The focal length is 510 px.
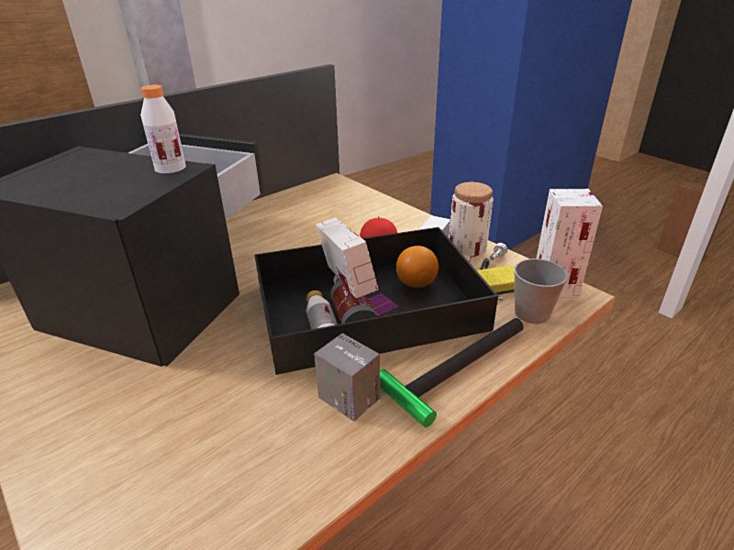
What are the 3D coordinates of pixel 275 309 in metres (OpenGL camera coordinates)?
(-0.170, -0.064, -0.952)

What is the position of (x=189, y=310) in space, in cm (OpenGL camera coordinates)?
(-29.9, -6.0, -86.0)

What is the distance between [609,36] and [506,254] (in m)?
1.915

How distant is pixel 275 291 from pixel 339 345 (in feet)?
1.011

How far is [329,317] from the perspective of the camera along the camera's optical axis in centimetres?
86.0

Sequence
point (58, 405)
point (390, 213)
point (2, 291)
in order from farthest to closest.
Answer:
point (390, 213), point (2, 291), point (58, 405)

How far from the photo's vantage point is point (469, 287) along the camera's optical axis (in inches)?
37.49

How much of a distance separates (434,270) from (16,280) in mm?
721

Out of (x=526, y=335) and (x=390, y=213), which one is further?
(x=390, y=213)

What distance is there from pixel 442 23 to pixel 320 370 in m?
2.020

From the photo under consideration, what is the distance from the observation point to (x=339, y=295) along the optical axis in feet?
2.928

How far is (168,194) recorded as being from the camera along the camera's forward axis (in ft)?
2.500

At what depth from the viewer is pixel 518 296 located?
0.894 metres

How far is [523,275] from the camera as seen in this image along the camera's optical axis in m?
0.928

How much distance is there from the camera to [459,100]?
2.350m

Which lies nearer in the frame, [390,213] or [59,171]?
[59,171]

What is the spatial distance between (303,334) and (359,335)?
0.299 ft

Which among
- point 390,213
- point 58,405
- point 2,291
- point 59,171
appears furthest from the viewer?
point 390,213

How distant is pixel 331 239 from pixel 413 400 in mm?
299

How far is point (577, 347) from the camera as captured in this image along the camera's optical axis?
6.564 ft

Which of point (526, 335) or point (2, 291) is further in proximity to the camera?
point (2, 291)

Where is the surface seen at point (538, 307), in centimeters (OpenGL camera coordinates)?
(29.5, -5.6, -88.1)

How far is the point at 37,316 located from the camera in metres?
0.888
